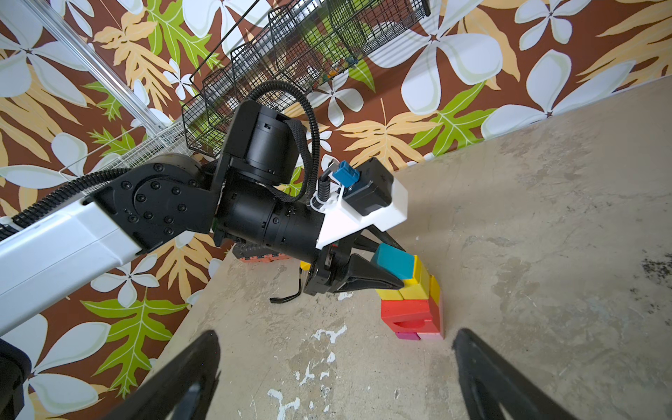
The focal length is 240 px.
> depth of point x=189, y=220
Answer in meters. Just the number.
0.198
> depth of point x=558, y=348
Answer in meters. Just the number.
0.233
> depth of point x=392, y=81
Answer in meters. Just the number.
0.515
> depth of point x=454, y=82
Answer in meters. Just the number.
0.485
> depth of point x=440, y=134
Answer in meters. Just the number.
0.560
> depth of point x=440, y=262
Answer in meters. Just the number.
0.367
